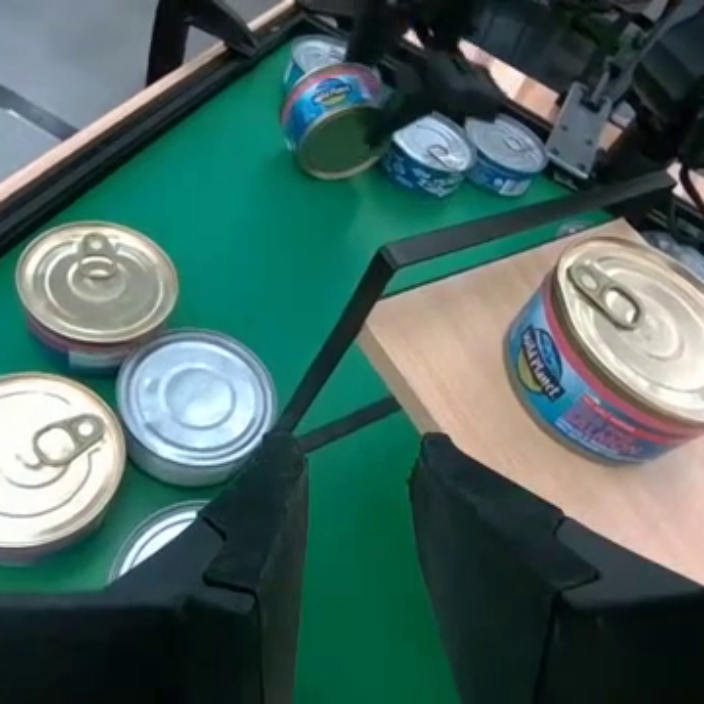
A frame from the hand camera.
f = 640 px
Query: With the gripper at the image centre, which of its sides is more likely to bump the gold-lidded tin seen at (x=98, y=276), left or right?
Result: left
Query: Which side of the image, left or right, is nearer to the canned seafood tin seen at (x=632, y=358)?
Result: right
